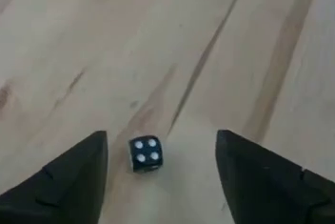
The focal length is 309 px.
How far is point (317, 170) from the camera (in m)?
0.151
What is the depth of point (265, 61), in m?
0.177
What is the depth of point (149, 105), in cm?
16.1
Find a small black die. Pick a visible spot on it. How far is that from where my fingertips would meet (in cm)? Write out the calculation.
Where the fingertips would meet: pixel (164, 141), depth ≈ 11.0 cm
Small black die: pixel (148, 154), depth ≈ 14.2 cm
Ahead = object depth − fingertip depth = 14.2 − 11.0 = 3.2 cm
Right of the fingertips ≈ -0.5 cm
Down from the fingertips ≈ 1.2 cm
Straight-line distance = √(ahead² + right² + down²) = √(3.2² + (-0.5)² + 1.2²) = 3.5 cm
